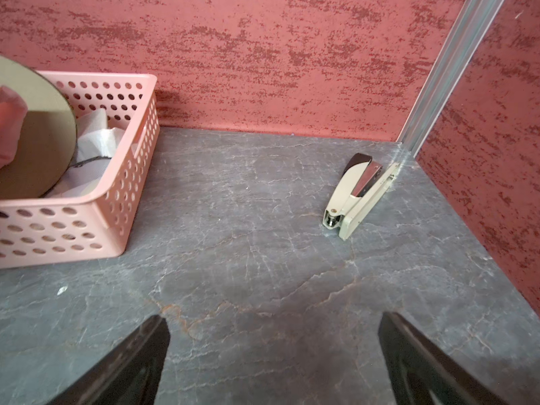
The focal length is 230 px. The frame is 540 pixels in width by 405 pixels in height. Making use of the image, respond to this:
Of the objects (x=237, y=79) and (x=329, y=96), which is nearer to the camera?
(x=237, y=79)

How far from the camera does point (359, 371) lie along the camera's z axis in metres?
0.180

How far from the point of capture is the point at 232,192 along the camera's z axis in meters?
0.304

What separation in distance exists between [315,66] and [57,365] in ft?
1.482

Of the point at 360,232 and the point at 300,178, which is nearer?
the point at 360,232

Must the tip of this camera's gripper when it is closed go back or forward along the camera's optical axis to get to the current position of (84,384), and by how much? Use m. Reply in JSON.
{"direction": "back", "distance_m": 0.032}

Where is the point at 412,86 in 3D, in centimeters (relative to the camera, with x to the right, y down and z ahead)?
(26.1, -19.8, 40.9)

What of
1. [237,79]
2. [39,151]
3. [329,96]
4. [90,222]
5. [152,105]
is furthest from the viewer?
[329,96]

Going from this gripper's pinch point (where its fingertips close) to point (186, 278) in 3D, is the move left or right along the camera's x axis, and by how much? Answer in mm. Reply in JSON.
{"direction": "left", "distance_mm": 81}

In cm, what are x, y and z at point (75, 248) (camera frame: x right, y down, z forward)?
(-17.5, 3.9, 20.5)

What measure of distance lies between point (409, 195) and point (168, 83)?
1.392ft

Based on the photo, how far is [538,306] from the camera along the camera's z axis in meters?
0.260

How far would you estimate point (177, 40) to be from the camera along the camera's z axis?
0.347 m

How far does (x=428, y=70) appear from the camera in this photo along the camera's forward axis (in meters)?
0.392

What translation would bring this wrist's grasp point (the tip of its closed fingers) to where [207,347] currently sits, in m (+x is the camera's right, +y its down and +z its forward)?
(-0.051, 0.058, 0.087)

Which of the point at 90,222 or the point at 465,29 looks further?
the point at 465,29

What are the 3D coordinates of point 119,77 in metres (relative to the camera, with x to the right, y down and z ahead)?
(-0.220, -0.170, 0.329)

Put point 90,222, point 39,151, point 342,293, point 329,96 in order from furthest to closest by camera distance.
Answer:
point 329,96, point 39,151, point 342,293, point 90,222

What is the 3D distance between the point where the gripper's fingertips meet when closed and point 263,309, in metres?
0.117

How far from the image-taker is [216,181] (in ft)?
1.037

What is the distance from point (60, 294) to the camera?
0.655 feet

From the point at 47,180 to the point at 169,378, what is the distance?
9.69 inches

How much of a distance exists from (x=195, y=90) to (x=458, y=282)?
45.1cm

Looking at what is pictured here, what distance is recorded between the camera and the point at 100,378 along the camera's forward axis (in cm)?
6.5

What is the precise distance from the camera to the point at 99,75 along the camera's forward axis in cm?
32.4

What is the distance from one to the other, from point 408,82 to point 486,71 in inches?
4.13

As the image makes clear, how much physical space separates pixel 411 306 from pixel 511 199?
0.213 metres
